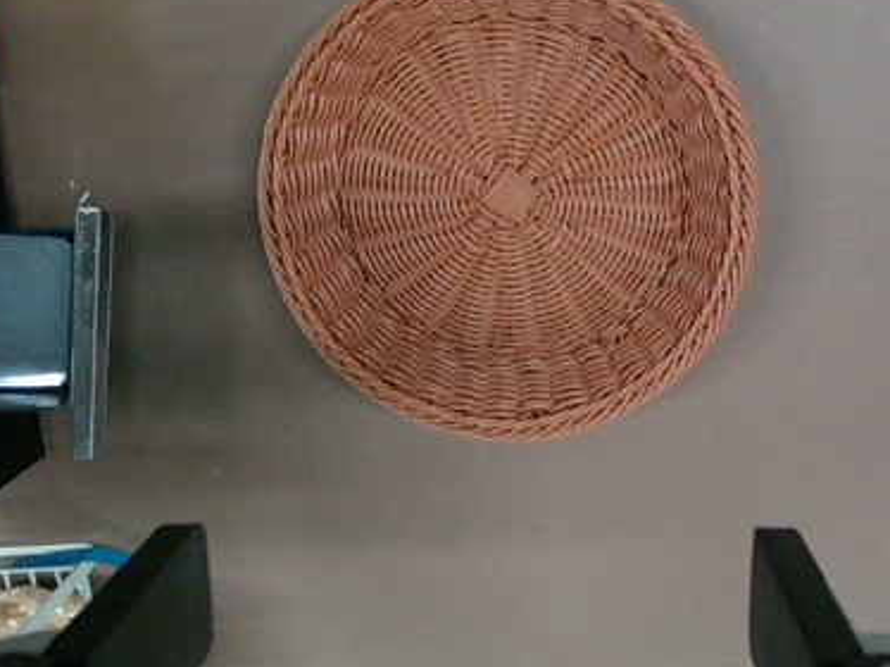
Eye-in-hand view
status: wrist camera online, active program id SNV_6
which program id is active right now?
the active program id is SNV_6.
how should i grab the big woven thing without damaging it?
grip it gently by the braided rim so the weave doesn't get crushed.
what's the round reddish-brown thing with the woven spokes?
it's a shallow wicker basket.
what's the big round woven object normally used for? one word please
storage
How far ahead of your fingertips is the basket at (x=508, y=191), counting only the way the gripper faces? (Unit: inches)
16.8
